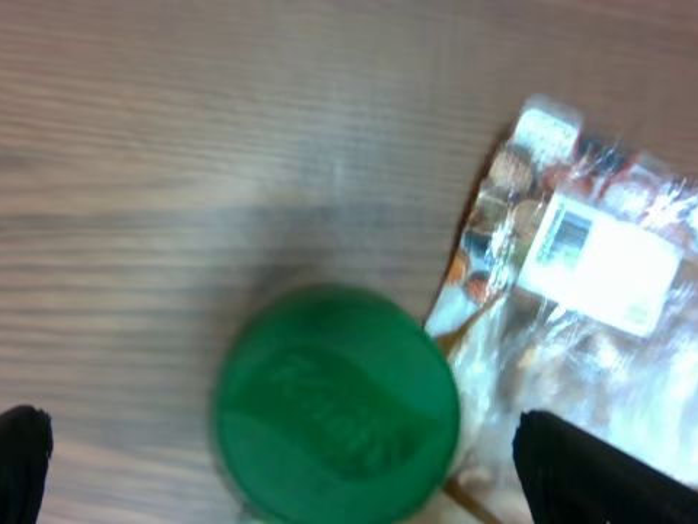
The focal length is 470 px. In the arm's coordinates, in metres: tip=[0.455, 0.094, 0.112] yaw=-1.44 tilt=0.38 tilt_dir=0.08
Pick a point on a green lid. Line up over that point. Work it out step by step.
Green lid: pixel (338, 406)
Going straight down, the gripper lands at: (291, 387)
Gap right in the picture ~ 0.012 m
Gap up in the picture ~ -0.005 m
Picture right, in the arm's axes = (cos(yaw), sin(yaw)) = (cos(-1.44), sin(-1.44)) = (0.130, -0.991)
Picture up, in the arm's axes = (-sin(yaw), cos(yaw)) = (0.991, 0.130)
Move = gap right * picture right + gap up * picture up = 0.012 * (0.130, -0.991) + (-0.005) * (0.991, 0.130) = (-0.003, -0.013) m
Goal = tip + move = (0.455, 0.094) + (-0.003, -0.013) = (0.452, 0.081) m
Distance to move = sqrt((-0.003)**2 + (-0.013)**2) = 0.013 m
Lined up already (within 0.02 m)? 0.013 < 0.02, so yes
